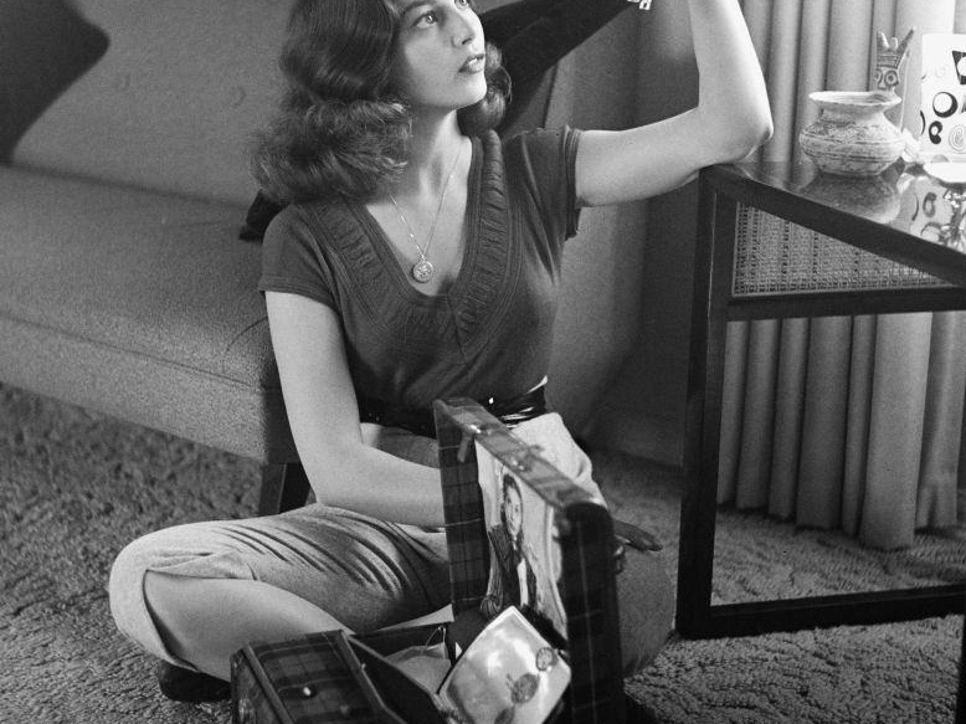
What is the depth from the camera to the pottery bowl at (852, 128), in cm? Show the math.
Edge pixels: (799, 137), (904, 137)
Physical size across the line of sight ≈ 13.2 cm
Size in the image = 904 - 799 = 105 px
Focal length ≈ 1630 px
Distance from the camera = focal length × physical size / size in the image = 1630 × 13.2 / 105 = 204.9 cm
